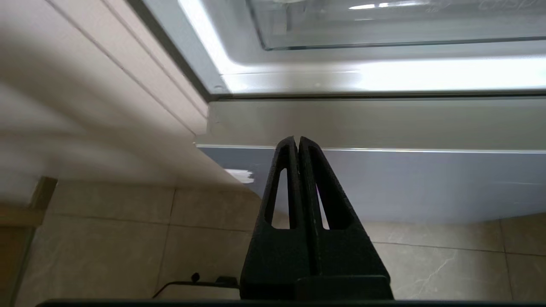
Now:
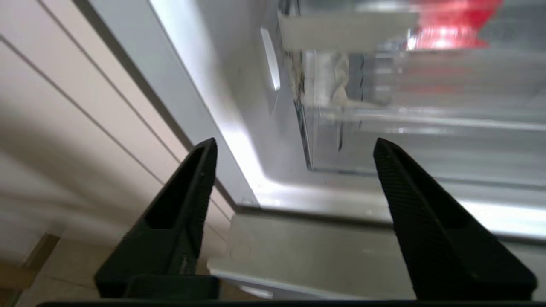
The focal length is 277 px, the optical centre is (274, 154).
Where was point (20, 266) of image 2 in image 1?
[27, 207]
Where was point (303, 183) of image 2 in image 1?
[262, 63]
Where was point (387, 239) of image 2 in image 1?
[334, 106]
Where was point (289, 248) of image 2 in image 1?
[259, 122]
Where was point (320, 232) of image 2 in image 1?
[282, 107]
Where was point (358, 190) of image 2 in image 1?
[306, 63]
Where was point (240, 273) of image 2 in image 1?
[222, 144]
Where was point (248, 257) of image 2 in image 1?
[227, 132]
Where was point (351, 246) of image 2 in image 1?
[307, 114]
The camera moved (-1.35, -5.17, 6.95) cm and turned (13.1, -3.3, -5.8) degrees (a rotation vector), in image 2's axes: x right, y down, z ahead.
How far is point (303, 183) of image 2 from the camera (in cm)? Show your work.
In image 1: (262, 63)
Lens distortion: small
With the camera's turn undone = (262, 63) rotated by (-13.1, 3.3, 5.8) degrees = (284, 129)
Disparity in y = 129 - 183 = -54 px
Pixels from centre = 129 - 154 = -25 px
Depth = (focal length · move down - pixels from centre · move ahead) / disparity = (277 · (-5.17) - (-25) · 6.95) / (-54) = (-1432.09 - (-173.75)) / (-54) = -1258.34 / (-54) = 23.3 cm
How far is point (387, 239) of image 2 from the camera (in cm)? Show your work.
In image 1: (334, 106)
Lens distortion: small
With the camera's turn undone = (334, 106) rotated by (-13.1, 3.3, 5.8) degrees = (352, 177)
Disparity in y = 177 - 239 = -62 px
Pixels from centre = 177 - 154 = 23 px
Depth = (focal length · move down - pixels from centre · move ahead) / disparity = (277 · (-5.17) - 23 · 6.95) / (-62) = (-1432.09 - 159.85) / (-62) = -1591.94 / (-62) = 25.7 cm
